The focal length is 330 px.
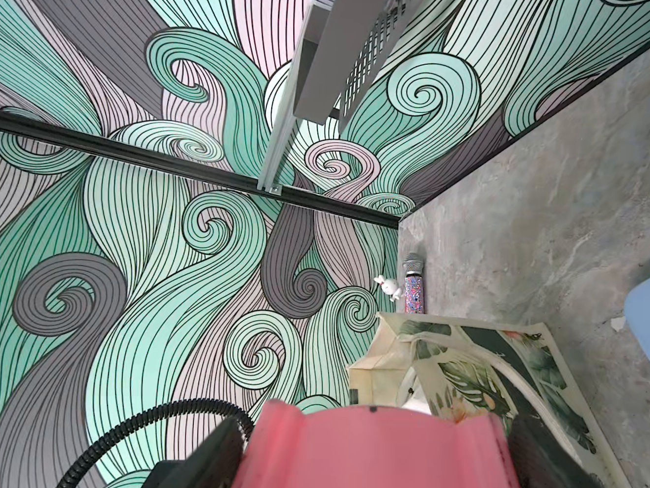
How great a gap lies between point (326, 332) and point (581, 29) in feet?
2.470

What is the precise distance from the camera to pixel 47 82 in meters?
0.664

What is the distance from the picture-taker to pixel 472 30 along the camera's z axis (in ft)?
1.409

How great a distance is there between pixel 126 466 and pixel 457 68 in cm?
89.1

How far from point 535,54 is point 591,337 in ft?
1.206

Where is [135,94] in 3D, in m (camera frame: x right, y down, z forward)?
(-0.335, -0.251, 0.652)

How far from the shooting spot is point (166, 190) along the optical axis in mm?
807

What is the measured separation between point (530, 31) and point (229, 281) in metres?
0.725

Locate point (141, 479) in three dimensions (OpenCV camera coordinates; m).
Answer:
(-0.348, 0.426, 0.692)

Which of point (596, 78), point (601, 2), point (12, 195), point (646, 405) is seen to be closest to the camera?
point (646, 405)

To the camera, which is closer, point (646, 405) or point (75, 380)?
point (646, 405)

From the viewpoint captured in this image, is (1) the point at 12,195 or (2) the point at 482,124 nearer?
(2) the point at 482,124

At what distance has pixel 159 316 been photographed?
750 millimetres

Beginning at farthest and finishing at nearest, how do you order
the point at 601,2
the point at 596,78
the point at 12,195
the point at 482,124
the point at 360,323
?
1. the point at 360,323
2. the point at 12,195
3. the point at 482,124
4. the point at 596,78
5. the point at 601,2

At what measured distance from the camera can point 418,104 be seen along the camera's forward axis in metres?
0.562

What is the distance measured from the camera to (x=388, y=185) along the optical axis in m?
0.794

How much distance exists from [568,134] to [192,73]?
605 millimetres

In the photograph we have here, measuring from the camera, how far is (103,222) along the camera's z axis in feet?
2.466

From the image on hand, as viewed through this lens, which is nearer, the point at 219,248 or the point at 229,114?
the point at 229,114

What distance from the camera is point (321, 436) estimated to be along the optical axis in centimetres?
8.9

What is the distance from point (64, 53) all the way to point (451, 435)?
0.743 m

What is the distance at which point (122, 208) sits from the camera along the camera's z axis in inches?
30.27

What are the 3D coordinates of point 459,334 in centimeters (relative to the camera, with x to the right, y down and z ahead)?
(15.9, 9.8, 36.5)
